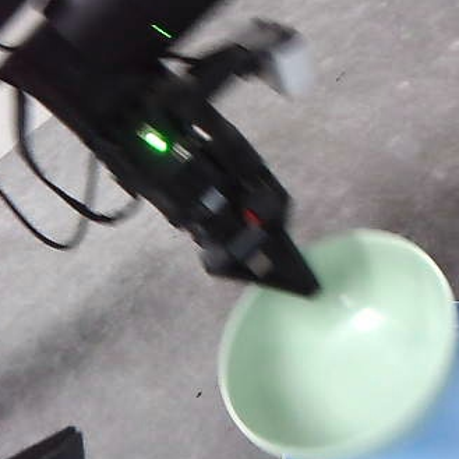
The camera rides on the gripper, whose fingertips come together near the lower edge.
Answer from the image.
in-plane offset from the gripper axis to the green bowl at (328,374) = 0.8 cm to the right; 11.0 cm down
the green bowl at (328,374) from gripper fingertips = 25.7 cm
